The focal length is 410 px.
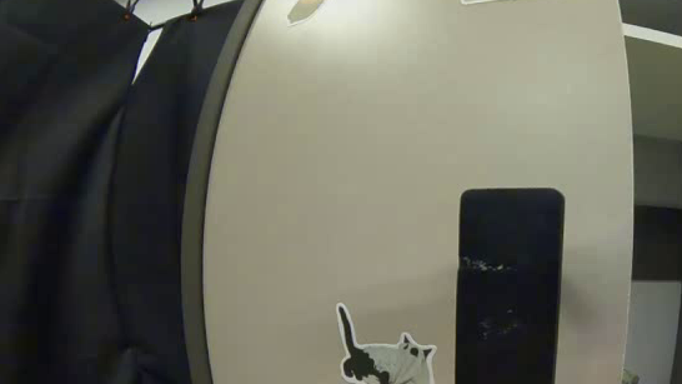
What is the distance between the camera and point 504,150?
0.478 ft

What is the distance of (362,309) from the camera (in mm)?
149

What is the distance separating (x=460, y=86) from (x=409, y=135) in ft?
0.104

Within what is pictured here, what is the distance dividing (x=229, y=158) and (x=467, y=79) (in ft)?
0.364

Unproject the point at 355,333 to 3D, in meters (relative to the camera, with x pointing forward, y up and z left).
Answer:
(0.148, -0.062, -0.003)

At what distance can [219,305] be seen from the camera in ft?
0.560

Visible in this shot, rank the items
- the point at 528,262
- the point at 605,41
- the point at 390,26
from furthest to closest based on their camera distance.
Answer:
the point at 390,26
the point at 605,41
the point at 528,262

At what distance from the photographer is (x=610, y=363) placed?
10.4cm

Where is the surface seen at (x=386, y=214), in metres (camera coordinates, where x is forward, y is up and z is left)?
(0.155, -0.010, -0.018)

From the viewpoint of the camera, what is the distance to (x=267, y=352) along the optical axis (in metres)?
0.160

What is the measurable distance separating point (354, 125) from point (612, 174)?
10.6cm

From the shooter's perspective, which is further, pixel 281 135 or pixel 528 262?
pixel 281 135

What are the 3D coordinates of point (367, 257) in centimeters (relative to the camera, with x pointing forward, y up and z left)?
(15.3, -2.8, -1.0)

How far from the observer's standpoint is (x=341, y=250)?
0.156 meters

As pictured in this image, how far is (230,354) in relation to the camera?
166 mm

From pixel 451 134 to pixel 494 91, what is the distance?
2.7cm

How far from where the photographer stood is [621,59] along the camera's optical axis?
5.18 inches

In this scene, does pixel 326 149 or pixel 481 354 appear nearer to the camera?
pixel 481 354

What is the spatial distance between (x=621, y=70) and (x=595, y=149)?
0.044 m

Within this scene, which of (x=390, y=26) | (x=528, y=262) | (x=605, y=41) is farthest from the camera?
(x=390, y=26)

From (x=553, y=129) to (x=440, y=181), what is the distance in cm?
5.1

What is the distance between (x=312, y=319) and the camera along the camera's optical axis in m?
0.154

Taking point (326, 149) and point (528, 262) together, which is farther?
point (326, 149)
